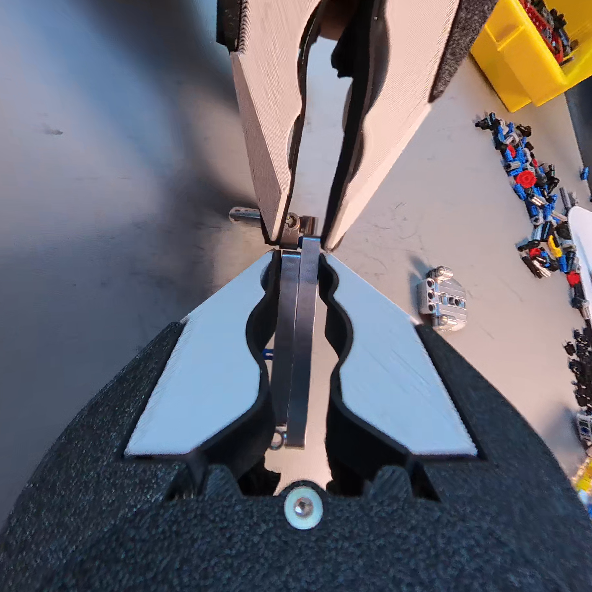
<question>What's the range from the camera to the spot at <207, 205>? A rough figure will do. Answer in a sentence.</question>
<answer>The depth of the spot at <207, 205> is 7in.</answer>
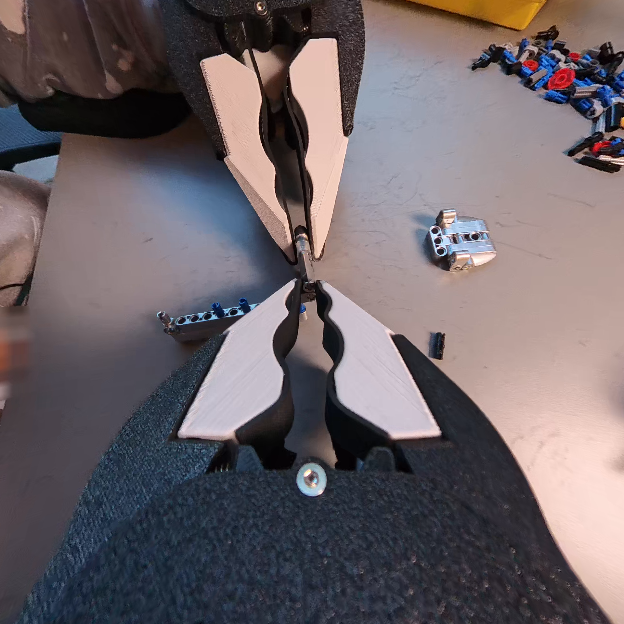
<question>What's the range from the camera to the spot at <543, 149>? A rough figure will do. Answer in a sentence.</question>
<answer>The depth of the spot at <543, 149> is 8in.</answer>
